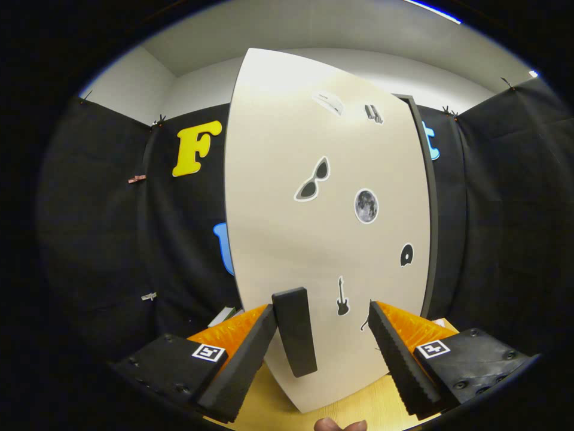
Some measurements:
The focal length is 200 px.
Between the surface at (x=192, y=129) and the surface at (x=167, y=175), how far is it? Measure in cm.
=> 27.7
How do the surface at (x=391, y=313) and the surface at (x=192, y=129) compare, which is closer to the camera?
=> surface at (x=391, y=313)
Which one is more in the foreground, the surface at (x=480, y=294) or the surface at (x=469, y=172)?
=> surface at (x=480, y=294)
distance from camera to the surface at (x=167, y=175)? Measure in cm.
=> 81.1
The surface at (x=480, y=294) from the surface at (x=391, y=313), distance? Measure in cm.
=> 122.6
